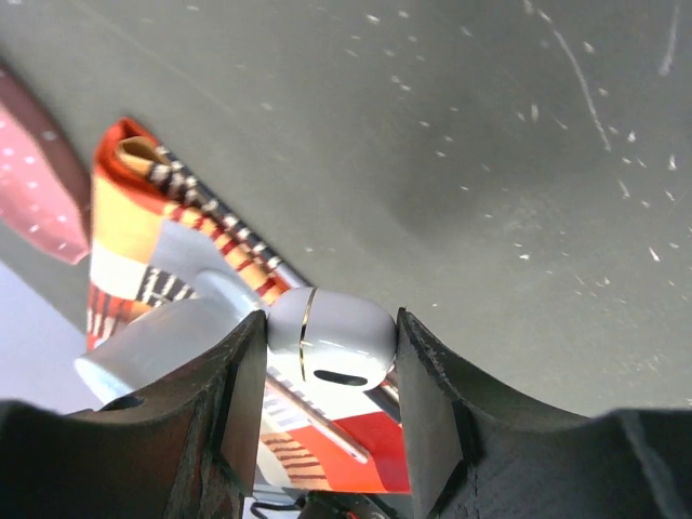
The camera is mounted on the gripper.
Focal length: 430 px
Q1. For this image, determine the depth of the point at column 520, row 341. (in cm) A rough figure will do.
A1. I'd estimate 19 cm.

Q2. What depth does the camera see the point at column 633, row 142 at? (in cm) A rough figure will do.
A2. Maybe 12 cm.

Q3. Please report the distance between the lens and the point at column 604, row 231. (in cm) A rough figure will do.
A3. The point at column 604, row 231 sits about 14 cm away.

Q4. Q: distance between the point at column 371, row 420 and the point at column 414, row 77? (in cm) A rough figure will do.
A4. It comes to 25 cm.

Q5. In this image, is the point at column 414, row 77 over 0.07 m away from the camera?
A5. yes

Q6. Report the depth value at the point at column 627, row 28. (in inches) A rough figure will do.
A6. Depth: 4 in.

